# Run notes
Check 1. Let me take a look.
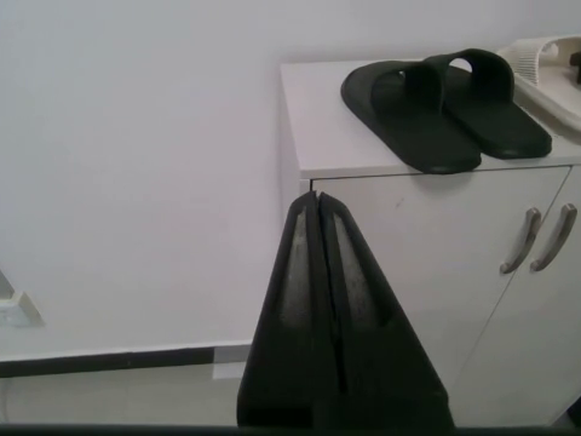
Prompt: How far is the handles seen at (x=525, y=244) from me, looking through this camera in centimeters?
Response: 37

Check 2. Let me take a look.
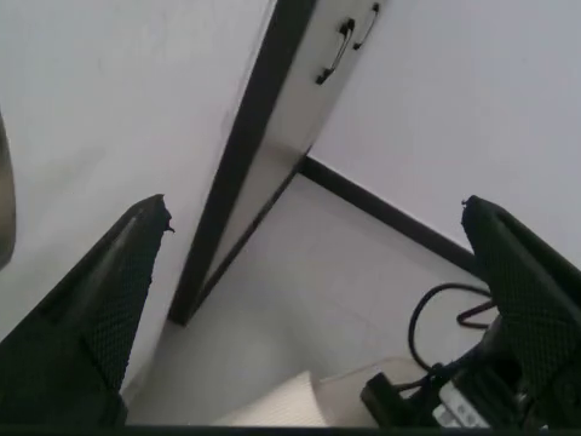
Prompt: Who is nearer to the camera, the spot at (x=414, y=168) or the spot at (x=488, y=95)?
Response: spot at (x=488, y=95)

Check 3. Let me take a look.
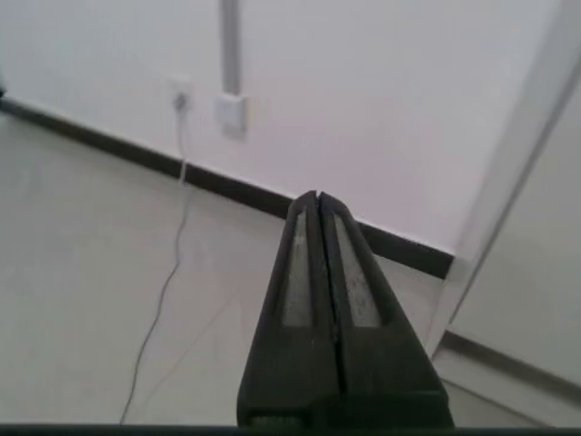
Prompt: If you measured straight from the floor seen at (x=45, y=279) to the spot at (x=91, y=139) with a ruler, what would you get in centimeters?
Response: 43

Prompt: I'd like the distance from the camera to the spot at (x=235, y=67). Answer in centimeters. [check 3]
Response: 74

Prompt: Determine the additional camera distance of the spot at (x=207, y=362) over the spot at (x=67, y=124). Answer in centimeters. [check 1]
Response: 36

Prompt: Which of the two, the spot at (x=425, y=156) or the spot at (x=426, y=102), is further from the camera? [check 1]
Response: spot at (x=426, y=102)

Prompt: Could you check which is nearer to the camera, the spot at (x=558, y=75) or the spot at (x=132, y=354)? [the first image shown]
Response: spot at (x=558, y=75)

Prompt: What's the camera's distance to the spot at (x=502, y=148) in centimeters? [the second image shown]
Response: 113

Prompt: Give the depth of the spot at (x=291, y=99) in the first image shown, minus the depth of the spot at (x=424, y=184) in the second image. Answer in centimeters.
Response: -89

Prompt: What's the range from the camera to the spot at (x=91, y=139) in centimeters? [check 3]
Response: 105

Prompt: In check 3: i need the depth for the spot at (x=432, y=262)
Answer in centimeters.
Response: 79

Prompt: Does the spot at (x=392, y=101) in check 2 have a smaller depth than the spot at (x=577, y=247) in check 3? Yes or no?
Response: no

